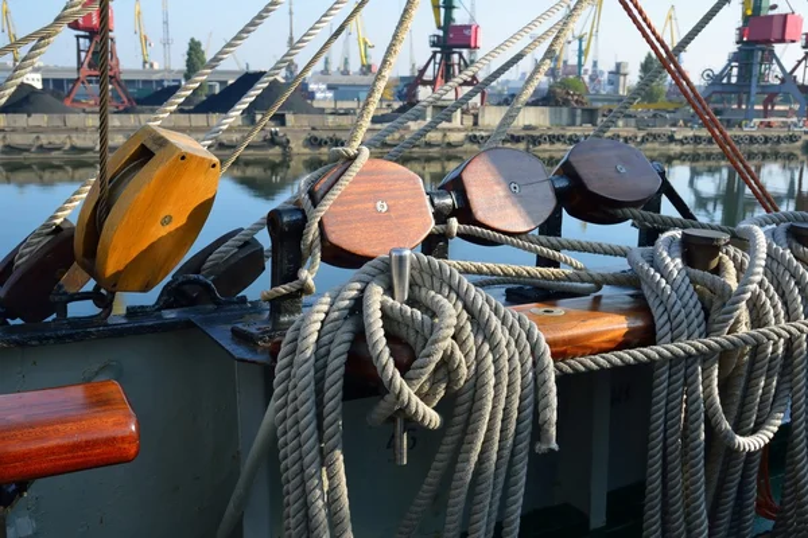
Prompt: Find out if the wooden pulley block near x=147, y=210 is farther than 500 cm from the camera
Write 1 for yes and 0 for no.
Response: 0

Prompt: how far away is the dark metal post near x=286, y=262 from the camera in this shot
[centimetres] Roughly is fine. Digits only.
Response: 213

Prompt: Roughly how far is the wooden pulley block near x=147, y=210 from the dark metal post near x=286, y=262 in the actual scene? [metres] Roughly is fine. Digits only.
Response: 0.26

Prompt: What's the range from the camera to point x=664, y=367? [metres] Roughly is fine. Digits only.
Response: 2.08

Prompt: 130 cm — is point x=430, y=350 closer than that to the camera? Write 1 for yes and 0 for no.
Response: 0

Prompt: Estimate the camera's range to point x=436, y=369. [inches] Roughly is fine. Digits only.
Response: 73

